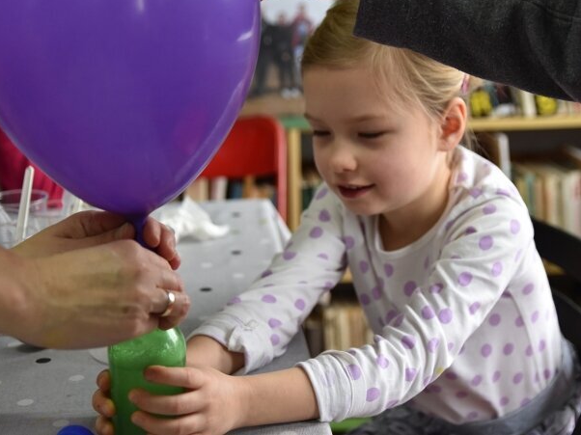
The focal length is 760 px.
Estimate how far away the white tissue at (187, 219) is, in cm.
123.8
